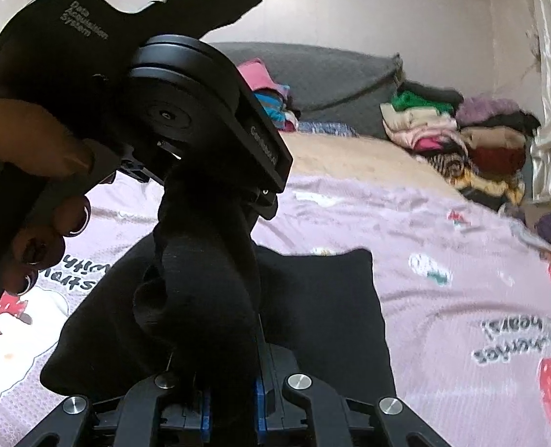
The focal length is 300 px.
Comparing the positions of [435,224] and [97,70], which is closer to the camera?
[97,70]

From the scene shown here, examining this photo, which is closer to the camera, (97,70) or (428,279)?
(97,70)

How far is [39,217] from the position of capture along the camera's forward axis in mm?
89

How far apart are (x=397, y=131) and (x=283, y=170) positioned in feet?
5.723

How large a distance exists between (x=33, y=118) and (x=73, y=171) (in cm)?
2.5

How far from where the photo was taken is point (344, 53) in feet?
6.096

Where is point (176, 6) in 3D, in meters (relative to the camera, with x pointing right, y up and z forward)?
(-0.034, 0.084, 0.087)

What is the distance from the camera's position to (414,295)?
301 mm

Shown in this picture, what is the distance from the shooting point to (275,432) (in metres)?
0.059

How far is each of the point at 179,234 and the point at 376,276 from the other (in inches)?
11.49

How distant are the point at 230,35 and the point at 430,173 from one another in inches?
69.73

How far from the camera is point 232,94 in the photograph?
0.088 metres

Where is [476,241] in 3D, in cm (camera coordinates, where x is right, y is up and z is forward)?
(37.4, -2.3, 46.0)

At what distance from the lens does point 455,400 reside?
0.172 meters

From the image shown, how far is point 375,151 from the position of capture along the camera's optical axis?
130.0cm

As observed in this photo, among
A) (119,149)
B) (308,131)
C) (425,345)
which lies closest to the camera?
(119,149)

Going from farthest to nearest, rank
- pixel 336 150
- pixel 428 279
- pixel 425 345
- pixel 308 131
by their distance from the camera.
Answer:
pixel 308 131, pixel 336 150, pixel 428 279, pixel 425 345

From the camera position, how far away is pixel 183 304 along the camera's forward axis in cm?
7.4

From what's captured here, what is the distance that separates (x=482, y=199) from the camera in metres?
1.353

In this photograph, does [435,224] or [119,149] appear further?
[435,224]

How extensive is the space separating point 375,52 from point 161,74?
2.337 m

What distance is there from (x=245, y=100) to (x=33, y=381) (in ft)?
0.783

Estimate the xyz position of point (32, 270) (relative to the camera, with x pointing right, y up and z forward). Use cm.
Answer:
(-9.6, -1.7, 8.9)
